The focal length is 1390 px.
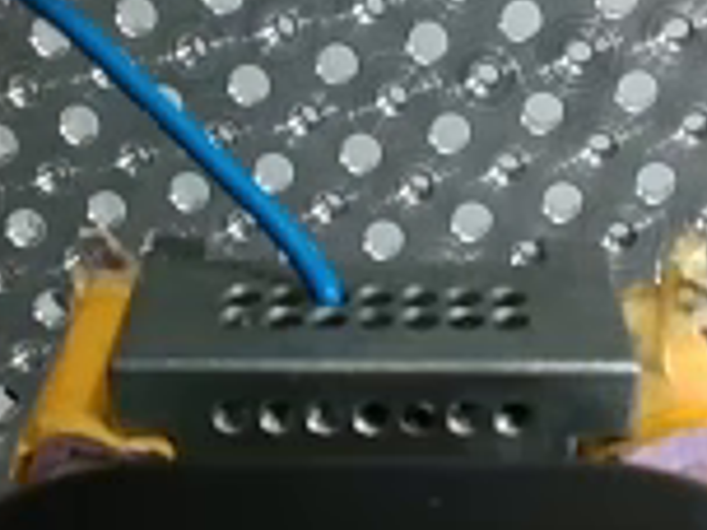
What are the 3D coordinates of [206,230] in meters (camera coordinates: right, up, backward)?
(-0.033, 0.008, -0.317)

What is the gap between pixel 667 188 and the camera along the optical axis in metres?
0.297

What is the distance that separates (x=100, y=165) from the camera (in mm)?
315

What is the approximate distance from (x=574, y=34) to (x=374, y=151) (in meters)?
0.050

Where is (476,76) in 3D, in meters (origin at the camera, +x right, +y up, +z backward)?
(0.026, 0.040, -0.296)

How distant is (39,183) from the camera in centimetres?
31.9

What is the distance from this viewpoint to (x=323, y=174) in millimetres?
308

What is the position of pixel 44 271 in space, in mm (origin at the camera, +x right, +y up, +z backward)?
(-72, -2, -325)

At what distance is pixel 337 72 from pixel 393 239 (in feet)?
0.129

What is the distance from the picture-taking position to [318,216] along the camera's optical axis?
0.313 metres

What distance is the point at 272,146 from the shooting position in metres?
0.308

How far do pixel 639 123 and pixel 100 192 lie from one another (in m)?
0.121

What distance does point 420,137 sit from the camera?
30.2cm

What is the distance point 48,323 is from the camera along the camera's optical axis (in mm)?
331

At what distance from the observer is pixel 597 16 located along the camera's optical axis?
0.288 meters
